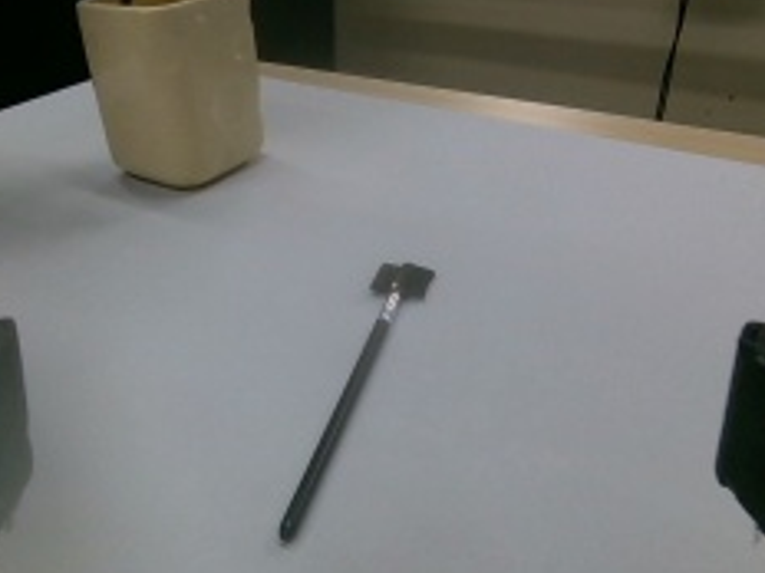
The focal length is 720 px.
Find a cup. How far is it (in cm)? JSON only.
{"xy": [169, 44], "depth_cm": 39.2}
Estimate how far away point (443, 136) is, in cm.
48.4
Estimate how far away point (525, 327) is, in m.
0.299
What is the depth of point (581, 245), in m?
0.348
